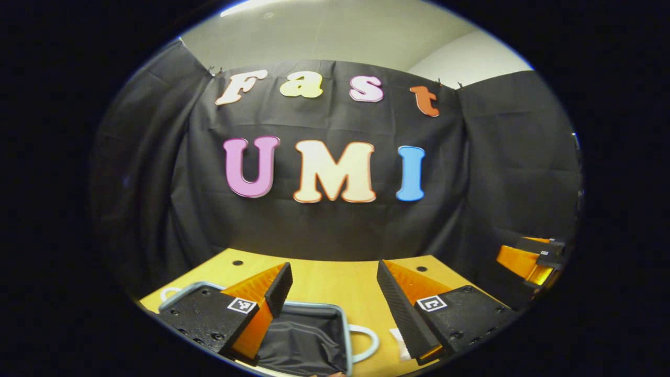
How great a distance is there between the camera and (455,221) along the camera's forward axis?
71.8 centimetres

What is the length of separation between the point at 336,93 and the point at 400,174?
54.4 cm

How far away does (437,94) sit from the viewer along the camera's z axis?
2.431ft

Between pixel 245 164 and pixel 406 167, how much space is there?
2.394 feet

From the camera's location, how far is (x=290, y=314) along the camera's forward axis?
0.29 meters

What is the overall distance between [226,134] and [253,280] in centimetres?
80.8

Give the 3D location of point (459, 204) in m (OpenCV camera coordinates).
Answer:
(0.680, 0.082, 0.733)

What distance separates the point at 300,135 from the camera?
667 mm

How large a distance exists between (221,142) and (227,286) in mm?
705

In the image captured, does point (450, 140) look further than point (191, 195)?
Yes

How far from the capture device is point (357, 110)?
2.295ft

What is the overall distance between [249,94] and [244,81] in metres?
0.16

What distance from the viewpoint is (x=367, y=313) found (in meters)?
0.34

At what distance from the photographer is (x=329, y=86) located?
680 millimetres

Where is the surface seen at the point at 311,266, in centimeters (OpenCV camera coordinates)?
(-10.0, 35.5, 63.2)

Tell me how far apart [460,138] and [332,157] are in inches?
29.62

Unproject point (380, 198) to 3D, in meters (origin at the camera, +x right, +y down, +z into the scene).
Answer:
(0.199, 0.032, 0.717)

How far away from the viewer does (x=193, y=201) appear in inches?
25.75

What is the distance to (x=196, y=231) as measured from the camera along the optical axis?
26.03 inches
